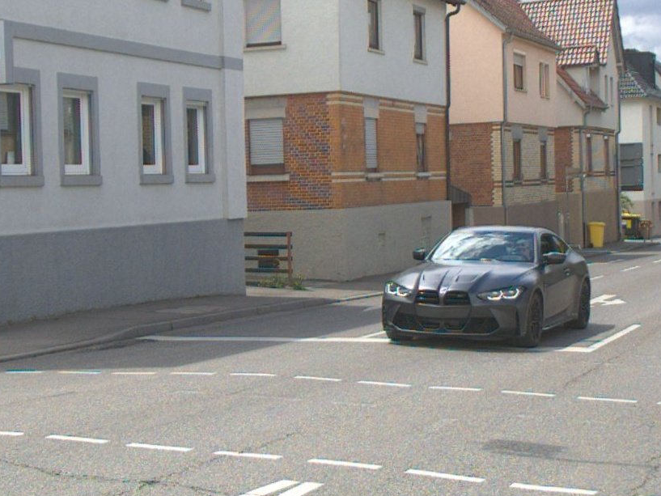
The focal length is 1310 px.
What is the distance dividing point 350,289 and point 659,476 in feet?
68.4

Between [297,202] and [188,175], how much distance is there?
8150 mm

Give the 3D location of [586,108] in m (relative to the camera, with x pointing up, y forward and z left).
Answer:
(5.82, 57.37, -11.11)

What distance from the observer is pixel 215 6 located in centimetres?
2486

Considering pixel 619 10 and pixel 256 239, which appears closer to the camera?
pixel 256 239

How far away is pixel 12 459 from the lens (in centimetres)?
816

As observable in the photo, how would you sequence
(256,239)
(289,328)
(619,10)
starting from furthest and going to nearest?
(619,10), (256,239), (289,328)

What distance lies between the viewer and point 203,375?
12972mm

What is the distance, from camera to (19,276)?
18684 millimetres

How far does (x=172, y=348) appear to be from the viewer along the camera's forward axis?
1653 centimetres

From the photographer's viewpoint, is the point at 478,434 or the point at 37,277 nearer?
the point at 478,434

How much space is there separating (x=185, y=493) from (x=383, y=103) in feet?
88.4

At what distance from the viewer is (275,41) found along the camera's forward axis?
3164 cm

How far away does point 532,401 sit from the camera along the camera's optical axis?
11273 millimetres

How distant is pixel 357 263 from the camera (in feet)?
104

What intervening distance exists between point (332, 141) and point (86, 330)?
14056 millimetres

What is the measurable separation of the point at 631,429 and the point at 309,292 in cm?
1789

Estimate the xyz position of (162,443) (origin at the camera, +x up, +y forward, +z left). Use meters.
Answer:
(-1.27, 8.88, 1.15)

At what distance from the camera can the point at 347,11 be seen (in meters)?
31.3

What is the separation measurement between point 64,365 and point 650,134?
70311 millimetres

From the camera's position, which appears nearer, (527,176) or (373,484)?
(373,484)

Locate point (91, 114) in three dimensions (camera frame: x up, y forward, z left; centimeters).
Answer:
(206, 2091, 385)

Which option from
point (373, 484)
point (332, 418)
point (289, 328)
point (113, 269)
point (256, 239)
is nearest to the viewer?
point (373, 484)
